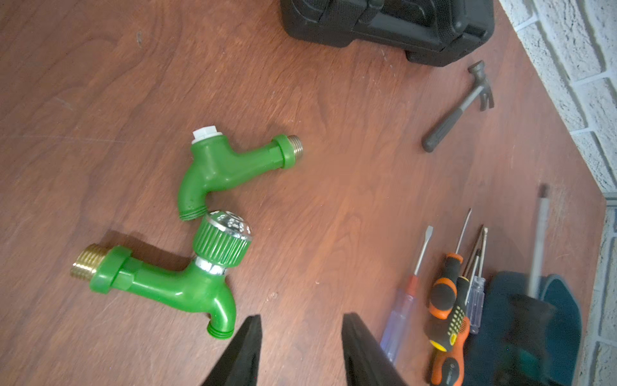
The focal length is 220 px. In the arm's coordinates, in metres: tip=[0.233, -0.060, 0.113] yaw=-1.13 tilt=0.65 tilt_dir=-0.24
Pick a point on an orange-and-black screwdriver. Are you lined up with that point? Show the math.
Orange-and-black screwdriver: at (444, 287)
Going straight down, the gripper lands at: (253, 258)
Offset right in the picture ≈ 0.238 m
Offset up in the picture ≈ -0.056 m
Picture right, in the arm's axes = (cos(yaw), sin(yaw)) = (cos(-1.13), sin(-1.13)) = (0.427, -0.904)
Picture up, in the arm's axes = (-sin(yaw), cos(yaw)) = (0.904, 0.427)
Move = offset right * picture right + offset up * picture up = 0.238 * (0.427, -0.904) + (-0.056) * (0.904, 0.427) = (0.051, -0.239) m
Target = tip + move = (0.233, -0.060) + (0.051, -0.239) = (0.284, -0.299) m
Distance to move = sqrt(0.051^2 + (-0.239)^2) = 0.244 m
Lined up (within 0.02 m)? 0.244 >= 0.02, so no
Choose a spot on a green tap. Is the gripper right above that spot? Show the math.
Green tap: at (221, 169)
Going straight down, the gripper lands at: (253, 258)
Offset right in the picture ≈ -0.029 m
Offset up in the picture ≈ 0.070 m
Picture right, in the arm's axes = (cos(yaw), sin(yaw)) = (cos(-1.13), sin(-1.13)) = (0.427, -0.904)
Picture up, in the arm's axes = (-sin(yaw), cos(yaw)) = (0.904, 0.427)
Move = offset right * picture right + offset up * picture up = -0.029 * (0.427, -0.904) + 0.070 * (0.904, 0.427) = (0.051, 0.056) m
Target = tip + move = (0.233, -0.060) + (0.051, 0.056) = (0.284, -0.004) m
Distance to move = sqrt(0.051^2 + 0.056^2) = 0.076 m
Lined up (within 0.02 m)? 0.076 >= 0.02, so no
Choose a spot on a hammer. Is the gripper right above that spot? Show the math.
Hammer: at (480, 90)
Going straight down, the gripper lands at: (253, 258)
Offset right in the picture ≈ 0.336 m
Offset up in the picture ≈ 0.202 m
Picture right, in the arm's axes = (cos(yaw), sin(yaw)) = (cos(-1.13), sin(-1.13)) = (0.427, -0.904)
Picture up, in the arm's axes = (-sin(yaw), cos(yaw)) = (0.904, 0.427)
Move = offset right * picture right + offset up * picture up = 0.336 * (0.427, -0.904) + 0.202 * (0.904, 0.427) = (0.326, -0.217) m
Target = tip + move = (0.233, -0.060) + (0.326, -0.217) = (0.559, -0.277) m
Distance to move = sqrt(0.326^2 + (-0.217)^2) = 0.392 m
Lined up (within 0.02 m)? 0.392 >= 0.02, so no
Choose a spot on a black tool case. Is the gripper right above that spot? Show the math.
Black tool case: at (438, 30)
Going straight down, the gripper lands at: (253, 258)
Offset right in the picture ≈ 0.181 m
Offset up in the picture ≈ 0.215 m
Picture right, in the arm's axes = (cos(yaw), sin(yaw)) = (cos(-1.13), sin(-1.13)) = (0.427, -0.904)
Picture up, in the arm's axes = (-sin(yaw), cos(yaw)) = (0.904, 0.427)
Move = offset right * picture right + offset up * picture up = 0.181 * (0.427, -0.904) + 0.215 * (0.904, 0.427) = (0.272, -0.072) m
Target = tip + move = (0.233, -0.060) + (0.272, -0.072) = (0.505, -0.132) m
Distance to move = sqrt(0.272^2 + (-0.072)^2) = 0.281 m
Lined up (within 0.02 m)? 0.281 >= 0.02, so no
